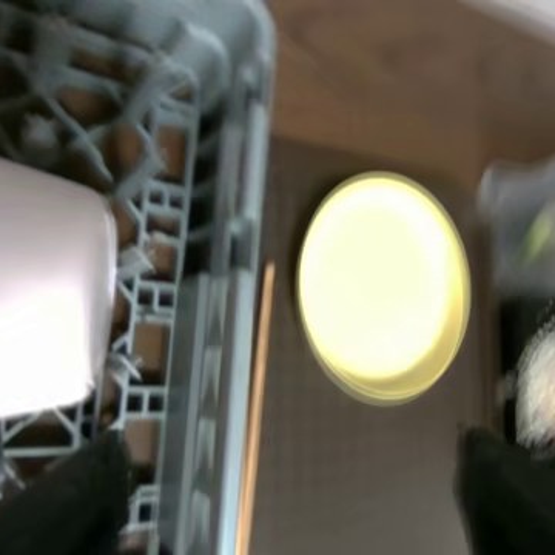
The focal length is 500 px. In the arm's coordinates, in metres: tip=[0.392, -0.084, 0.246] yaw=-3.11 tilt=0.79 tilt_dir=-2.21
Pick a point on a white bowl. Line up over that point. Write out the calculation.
White bowl: pixel (22, 259)
Spot straight below the gripper: (70, 378)
Gap right in the image: about -0.038 m
Gap up in the image: about 0.054 m
Image right, in the arm's axes = (cos(yaw), sin(yaw)) = (cos(-3.11), sin(-3.11)) = (-1.000, -0.032)
Image up, in the arm's axes = (-sin(yaw), cos(yaw)) = (0.032, -1.000)
Move = gap right * image right + gap up * image up = -0.038 * (-1.000, -0.032) + 0.054 * (0.032, -1.000) = (0.040, -0.053) m
Goal = tip + move = (0.392, -0.084) + (0.040, -0.053) = (0.432, -0.137) m
Distance to move = sqrt(0.040^2 + (-0.053)^2) = 0.066 m
Lined up before moving (within 0.02 m)? 0.066 >= 0.02, so no
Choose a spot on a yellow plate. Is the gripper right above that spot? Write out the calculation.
Yellow plate: pixel (381, 267)
Spot straight below the gripper: (70, 378)
Gap right in the image: about 0.247 m
Gap up in the image: about 0.090 m
Image right, in the arm's axes = (cos(yaw), sin(yaw)) = (cos(-3.11), sin(-3.11)) = (-1.000, -0.032)
Image up, in the arm's axes = (-sin(yaw), cos(yaw)) = (0.032, -1.000)
Move = gap right * image right + gap up * image up = 0.247 * (-1.000, -0.032) + 0.090 * (0.032, -1.000) = (-0.244, -0.098) m
Goal = tip + move = (0.392, -0.084) + (-0.244, -0.098) = (0.148, -0.182) m
Distance to move = sqrt((-0.244)^2 + (-0.098)^2) = 0.263 m
Lined up (within 0.02 m)? 0.263 >= 0.02, so no
